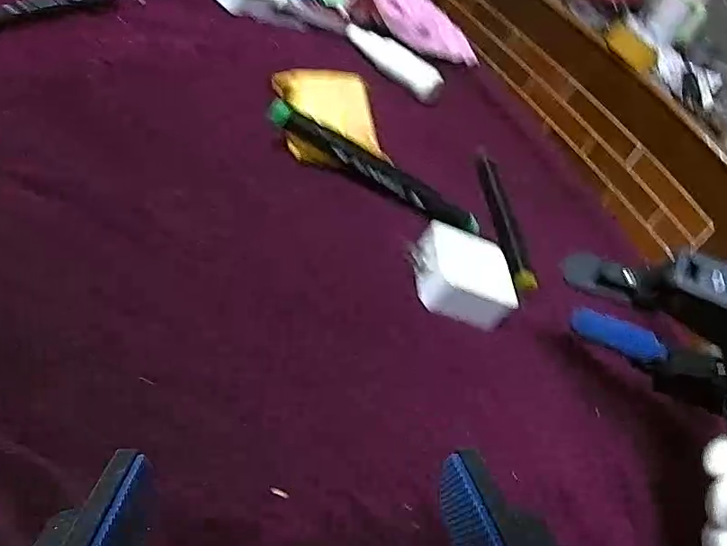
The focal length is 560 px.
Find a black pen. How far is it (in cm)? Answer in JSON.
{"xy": [367, 168], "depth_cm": 33.8}
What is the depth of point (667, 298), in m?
0.22
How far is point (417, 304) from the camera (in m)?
0.30
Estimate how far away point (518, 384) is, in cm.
29.1
